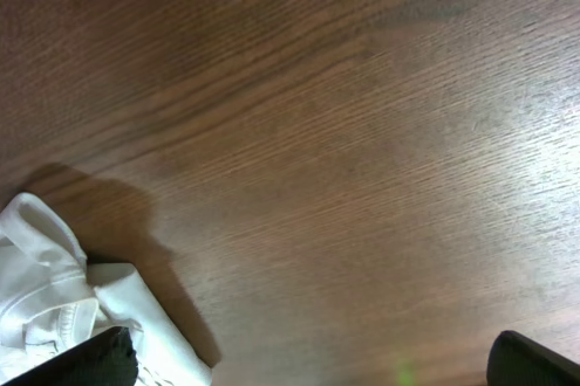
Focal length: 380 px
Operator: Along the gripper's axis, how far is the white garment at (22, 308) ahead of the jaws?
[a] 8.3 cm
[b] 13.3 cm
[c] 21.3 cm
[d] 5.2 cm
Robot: [b]
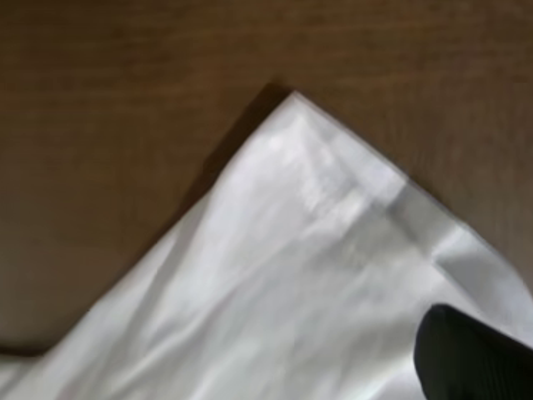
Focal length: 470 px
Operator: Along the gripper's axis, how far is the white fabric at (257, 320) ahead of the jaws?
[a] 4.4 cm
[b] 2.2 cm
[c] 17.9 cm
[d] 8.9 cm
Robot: [d]
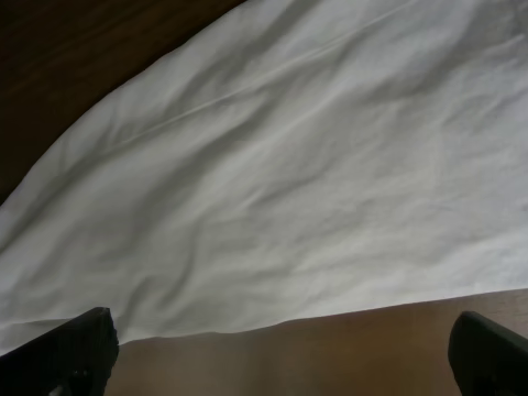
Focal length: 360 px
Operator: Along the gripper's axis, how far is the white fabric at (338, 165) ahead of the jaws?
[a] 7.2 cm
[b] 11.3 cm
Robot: [b]
